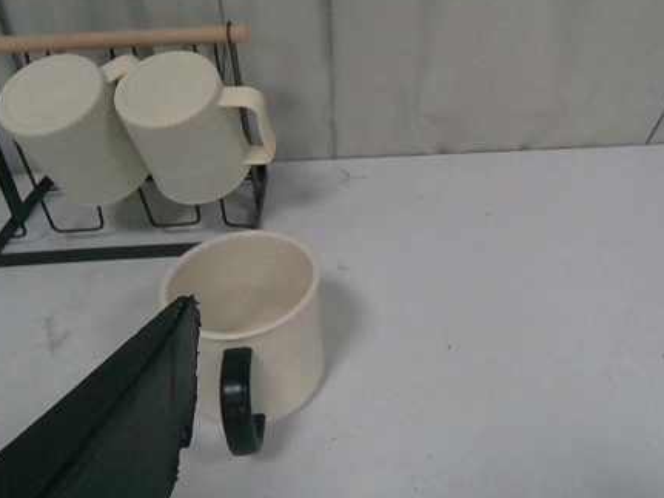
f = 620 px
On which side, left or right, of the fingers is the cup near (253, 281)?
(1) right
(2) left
2
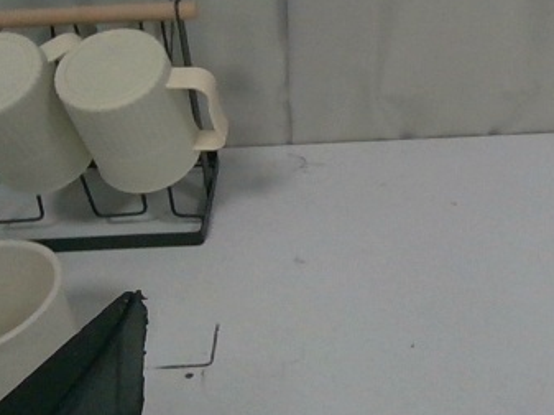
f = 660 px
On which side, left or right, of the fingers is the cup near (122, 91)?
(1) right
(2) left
2
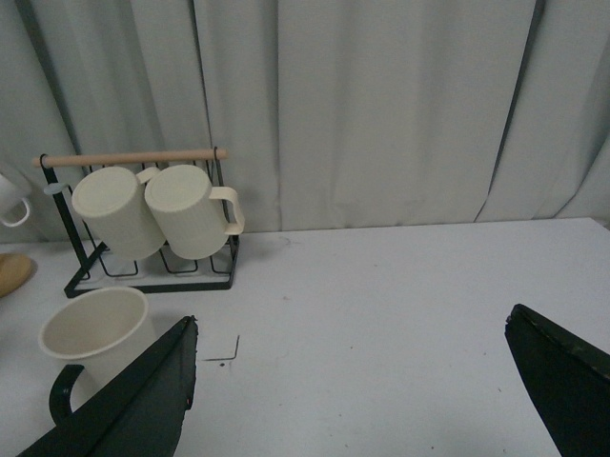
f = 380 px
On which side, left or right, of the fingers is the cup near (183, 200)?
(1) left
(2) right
1
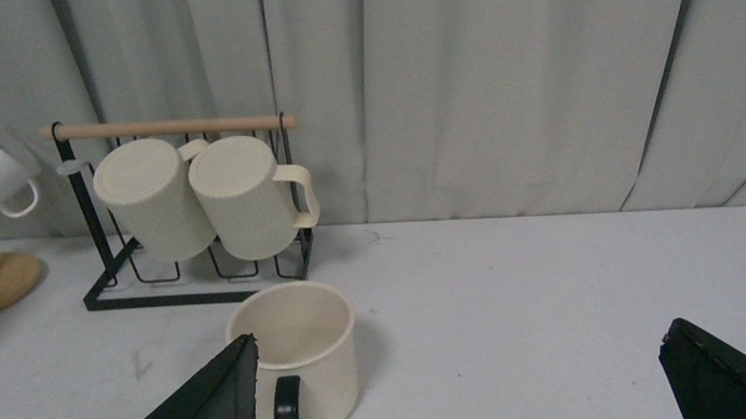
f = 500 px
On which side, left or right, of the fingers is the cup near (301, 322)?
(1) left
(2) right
1
